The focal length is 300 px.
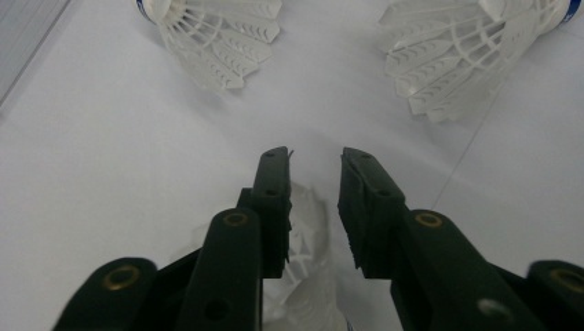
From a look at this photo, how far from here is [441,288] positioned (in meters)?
0.054

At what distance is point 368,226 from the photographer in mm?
79

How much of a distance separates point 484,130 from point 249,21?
5.08 inches

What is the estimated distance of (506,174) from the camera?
5.17 inches

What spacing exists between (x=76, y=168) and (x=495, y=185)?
0.717ft

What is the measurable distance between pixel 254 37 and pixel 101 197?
123mm

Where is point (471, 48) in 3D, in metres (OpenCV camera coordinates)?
(0.087, -0.056, 0.142)

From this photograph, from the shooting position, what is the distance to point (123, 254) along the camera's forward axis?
159 mm

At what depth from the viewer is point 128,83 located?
174 millimetres

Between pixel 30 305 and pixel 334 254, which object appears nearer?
pixel 334 254

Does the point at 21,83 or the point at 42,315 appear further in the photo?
the point at 21,83

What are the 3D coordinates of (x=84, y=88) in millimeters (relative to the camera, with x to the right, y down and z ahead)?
(-125, -47, 180)

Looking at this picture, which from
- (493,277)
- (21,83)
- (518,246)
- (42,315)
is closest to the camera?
(493,277)

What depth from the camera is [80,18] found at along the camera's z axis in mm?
189

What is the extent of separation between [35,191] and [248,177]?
0.432 ft

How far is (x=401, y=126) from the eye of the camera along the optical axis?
0.468 ft

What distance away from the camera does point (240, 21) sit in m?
0.162
